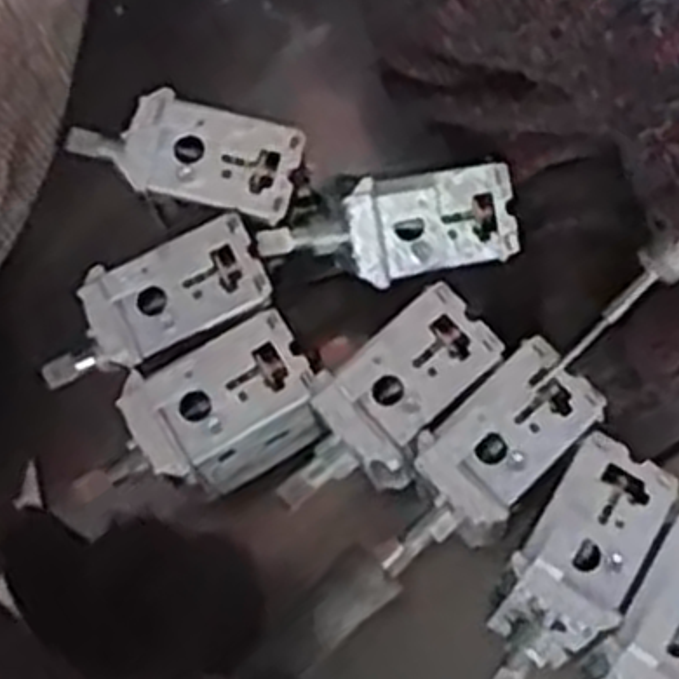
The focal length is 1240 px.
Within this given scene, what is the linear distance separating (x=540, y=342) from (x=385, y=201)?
4.5 centimetres

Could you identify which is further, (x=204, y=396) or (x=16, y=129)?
(x=16, y=129)

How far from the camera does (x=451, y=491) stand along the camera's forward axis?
25.4 centimetres

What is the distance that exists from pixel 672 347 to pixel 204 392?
98 millimetres

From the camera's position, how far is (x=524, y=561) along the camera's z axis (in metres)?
0.246

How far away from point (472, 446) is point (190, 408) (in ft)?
0.197

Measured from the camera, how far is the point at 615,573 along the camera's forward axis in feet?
0.813

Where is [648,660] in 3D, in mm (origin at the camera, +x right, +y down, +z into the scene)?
(59, 61, 237)

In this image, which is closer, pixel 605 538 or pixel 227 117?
pixel 605 538

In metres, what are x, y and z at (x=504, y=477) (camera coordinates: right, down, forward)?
(0.034, 0.028, 0.257)

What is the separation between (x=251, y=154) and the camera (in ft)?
0.920

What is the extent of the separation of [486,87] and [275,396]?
81mm

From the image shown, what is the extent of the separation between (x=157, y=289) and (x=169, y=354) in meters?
0.015

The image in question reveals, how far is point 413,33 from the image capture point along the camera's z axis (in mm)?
276

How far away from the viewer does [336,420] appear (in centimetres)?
25.9

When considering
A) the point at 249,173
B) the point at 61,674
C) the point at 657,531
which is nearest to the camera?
the point at 61,674

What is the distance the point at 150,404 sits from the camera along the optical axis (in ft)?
0.867

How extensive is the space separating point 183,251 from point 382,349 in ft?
0.161

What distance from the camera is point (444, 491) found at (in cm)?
25.5

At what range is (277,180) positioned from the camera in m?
0.279

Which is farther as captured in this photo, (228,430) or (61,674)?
(228,430)

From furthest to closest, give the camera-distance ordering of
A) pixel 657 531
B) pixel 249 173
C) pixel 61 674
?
pixel 249 173 > pixel 657 531 > pixel 61 674

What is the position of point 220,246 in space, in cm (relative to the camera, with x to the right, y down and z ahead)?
(-2.6, -2.1, 27.5)
